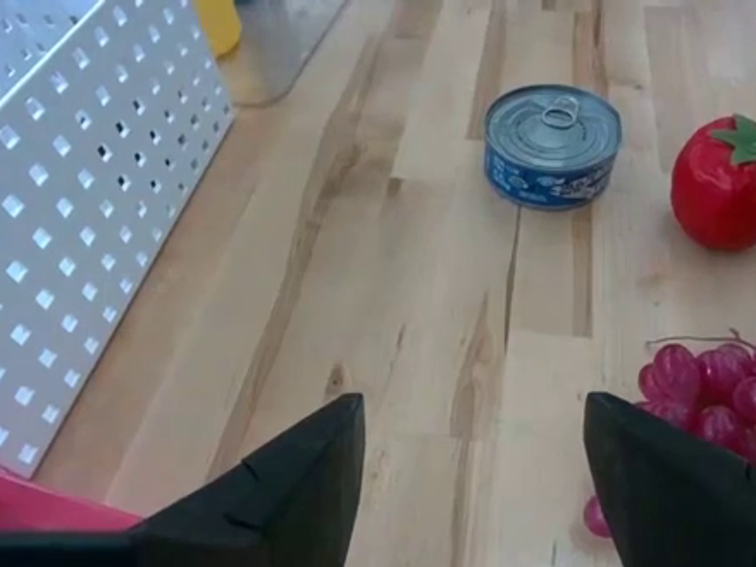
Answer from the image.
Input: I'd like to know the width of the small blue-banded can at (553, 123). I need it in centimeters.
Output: I'd say 7.7 cm.
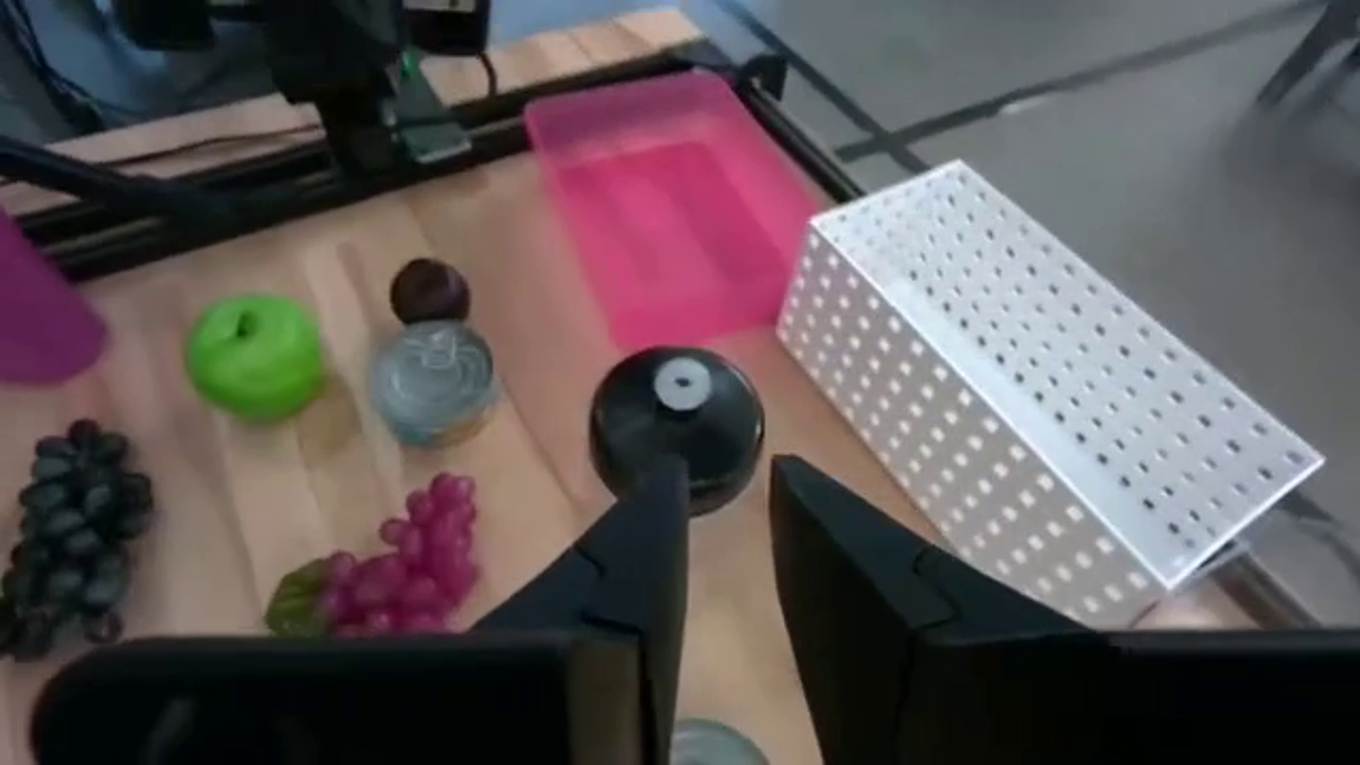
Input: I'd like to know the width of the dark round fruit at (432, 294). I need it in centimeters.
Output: I'd say 5.5 cm.
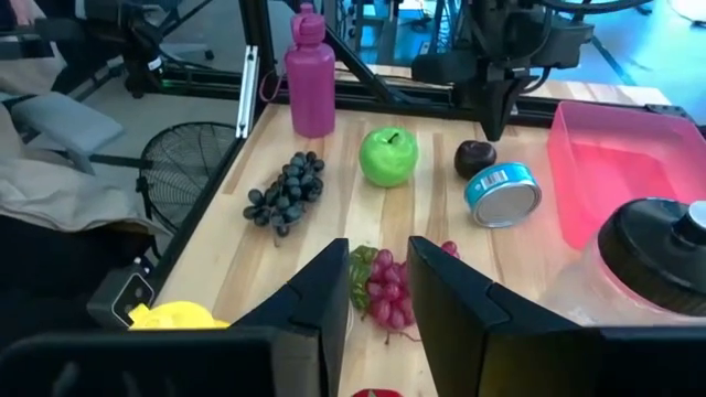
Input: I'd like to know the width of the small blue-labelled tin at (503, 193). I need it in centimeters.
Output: I'd say 7.8 cm.
